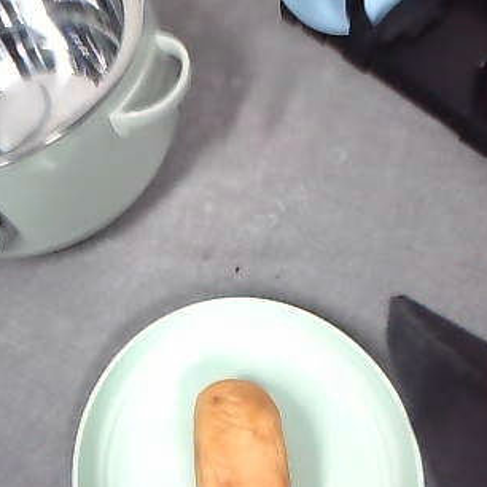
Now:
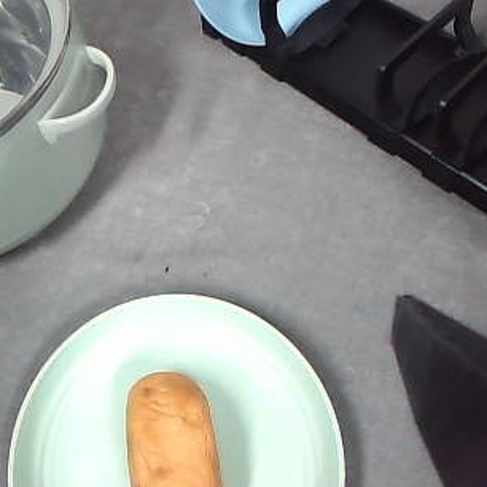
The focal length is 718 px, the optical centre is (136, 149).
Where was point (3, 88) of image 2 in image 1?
[74, 74]
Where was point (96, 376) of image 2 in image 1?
[162, 377]
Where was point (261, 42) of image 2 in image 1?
[345, 31]
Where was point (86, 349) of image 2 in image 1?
[153, 349]
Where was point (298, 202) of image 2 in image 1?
[380, 204]
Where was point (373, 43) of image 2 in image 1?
[468, 34]
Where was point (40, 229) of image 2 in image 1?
[108, 222]
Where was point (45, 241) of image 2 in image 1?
[112, 233]
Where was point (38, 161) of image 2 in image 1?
[109, 155]
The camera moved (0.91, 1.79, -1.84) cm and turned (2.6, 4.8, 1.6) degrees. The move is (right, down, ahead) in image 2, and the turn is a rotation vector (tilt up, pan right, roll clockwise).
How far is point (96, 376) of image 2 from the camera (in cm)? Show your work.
In image 1: (162, 377)
Lens distortion: small
Without the rotation = (162, 377) rotated by (-2.6, -4.8, -1.6) degrees = (109, 413)
Disparity in y = 413 − 376 = 37 px
Pixels from centre = 413 − 149 = 264 px
Depth = (focal length × move down − pixels from centre × move ahead) / disparity = (718 × 1.79 − 264 × (-1.84)) / 37 = (1285.22 − (-485.76)) / 37 = 1770.98 / 37 = 47.9 cm
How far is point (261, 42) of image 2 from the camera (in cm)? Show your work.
In image 1: (345, 31)
Lens distortion: small
Without the rotation = (345, 31) rotated by (-2.6, -4.8, -1.6) degrees = (277, 61)
Disparity in y = 61 − 42 = 19 px
Pixels from centre = 61 − 149 = -88 px
Depth = (focal length × move down − pixels from centre × move ahead) / disparity = (718 × 1.79 − (-88) × (-1.84)) / 19 = (1285.22 − 161.92) / 19 = 1123.3 / 19 = 59.1 cm
